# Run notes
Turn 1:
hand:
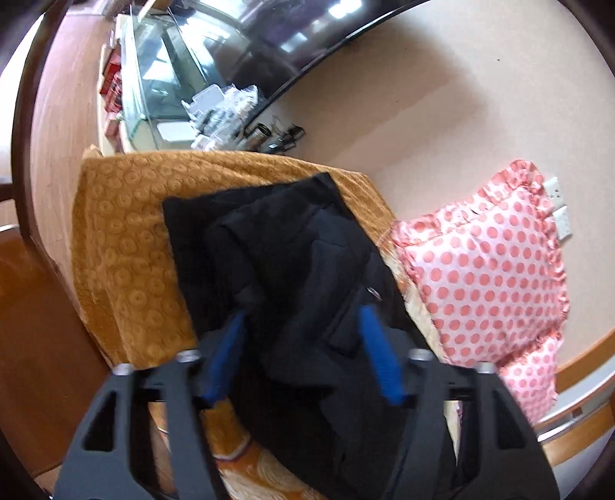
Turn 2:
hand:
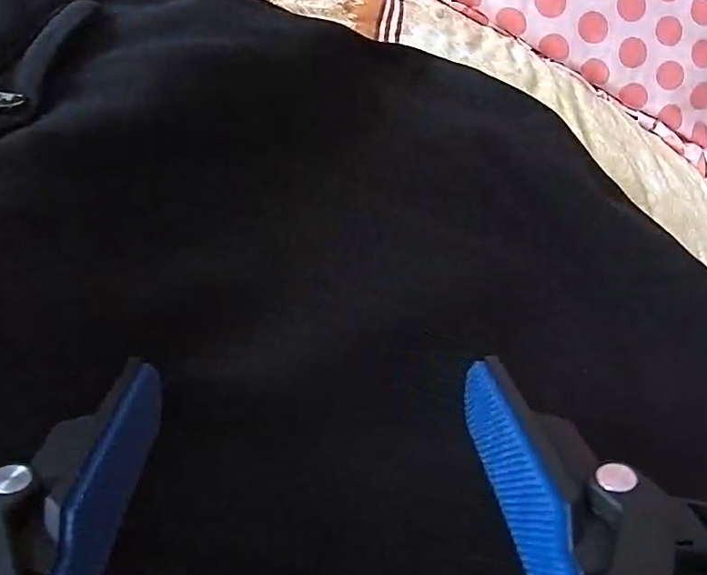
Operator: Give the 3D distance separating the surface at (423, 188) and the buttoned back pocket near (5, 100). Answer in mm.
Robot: The segment joining the surface at (423, 188) and the buttoned back pocket near (5, 100) has a length of 144 millimeters.
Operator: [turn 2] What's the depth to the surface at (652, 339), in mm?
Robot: Relative to the camera, the surface at (652, 339) sits at a depth of 216 millimeters.
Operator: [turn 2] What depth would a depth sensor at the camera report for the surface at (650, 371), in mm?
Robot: The depth at the surface at (650, 371) is 204 millimeters.
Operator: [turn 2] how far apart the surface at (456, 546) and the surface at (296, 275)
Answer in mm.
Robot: Between the surface at (456, 546) and the surface at (296, 275), the distance is 82 millimeters.
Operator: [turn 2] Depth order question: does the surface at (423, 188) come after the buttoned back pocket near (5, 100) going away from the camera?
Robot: Yes
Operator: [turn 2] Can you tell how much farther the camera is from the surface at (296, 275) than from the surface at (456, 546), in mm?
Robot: The depth offset of the surface at (296, 275) relative to the surface at (456, 546) is 30 millimeters.
